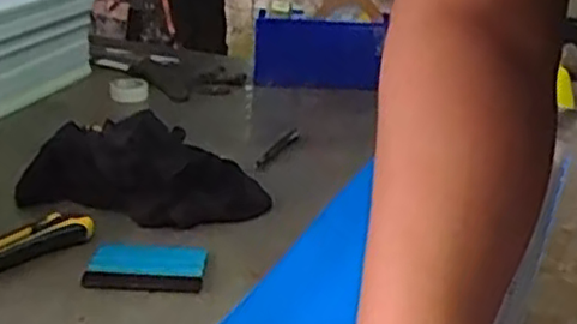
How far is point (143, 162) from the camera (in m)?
0.780
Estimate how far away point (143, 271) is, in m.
0.665
